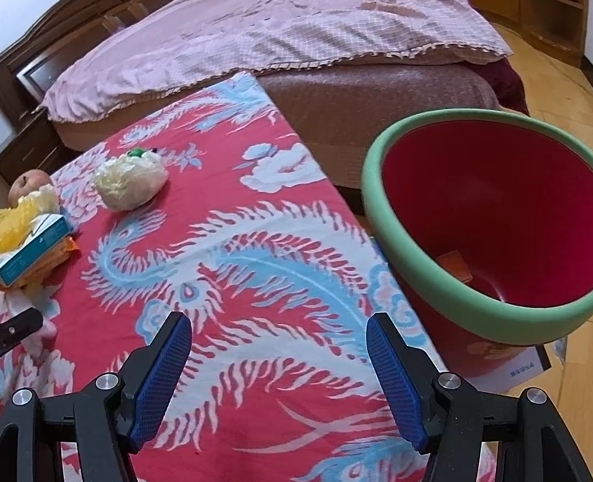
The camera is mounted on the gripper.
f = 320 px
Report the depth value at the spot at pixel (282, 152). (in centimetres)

26.5 centimetres or so.

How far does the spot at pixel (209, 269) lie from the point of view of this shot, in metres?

0.206 metres.

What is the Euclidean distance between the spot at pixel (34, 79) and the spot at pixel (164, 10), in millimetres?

Best guess: 994 millimetres.

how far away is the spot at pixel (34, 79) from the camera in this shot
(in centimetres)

It's 119.4 centimetres away.

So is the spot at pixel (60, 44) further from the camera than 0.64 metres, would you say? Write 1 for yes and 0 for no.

1

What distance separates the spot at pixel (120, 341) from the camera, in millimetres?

Estimated at 186 millimetres.

